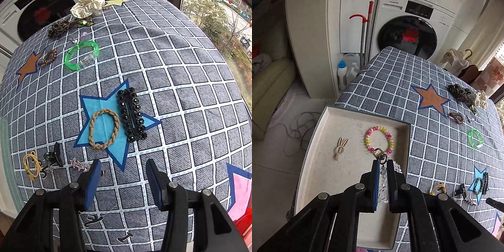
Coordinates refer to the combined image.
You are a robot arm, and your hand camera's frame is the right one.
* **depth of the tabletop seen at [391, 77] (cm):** 40.0
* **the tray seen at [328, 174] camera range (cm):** 23.7
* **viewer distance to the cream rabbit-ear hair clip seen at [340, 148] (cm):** 26.6
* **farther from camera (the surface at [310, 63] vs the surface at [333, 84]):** surface at [333, 84]
